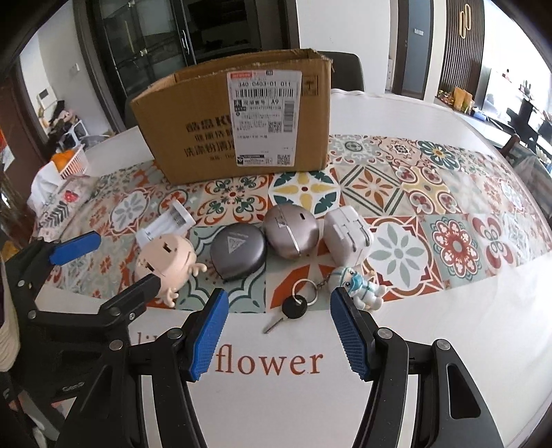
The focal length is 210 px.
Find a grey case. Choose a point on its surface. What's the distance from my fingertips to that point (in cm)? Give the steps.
Where the fingertips would meet: at (280, 295), depth ≈ 12.9 cm
Grey case: at (238, 247), depth ≈ 18.8 cm
Forward = object depth - fingertip depth = 18.8 - 12.9 = 5.9 cm
Right of the fingertips ≈ -3.7 cm
Down from the fingertips ≈ -2.7 cm
Straight-line distance = sqrt(forward^2 + right^2 + down^2) = sqrt(5.9^2 + (-3.7)^2 + (-2.7)^2) = 7.5 cm
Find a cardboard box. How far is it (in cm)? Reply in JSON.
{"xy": [183, 114], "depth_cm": 19.3}
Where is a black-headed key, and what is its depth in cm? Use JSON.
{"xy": [294, 308], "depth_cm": 17.3}
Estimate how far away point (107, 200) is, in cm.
31.1
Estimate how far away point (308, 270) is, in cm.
19.9
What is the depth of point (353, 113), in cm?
39.6
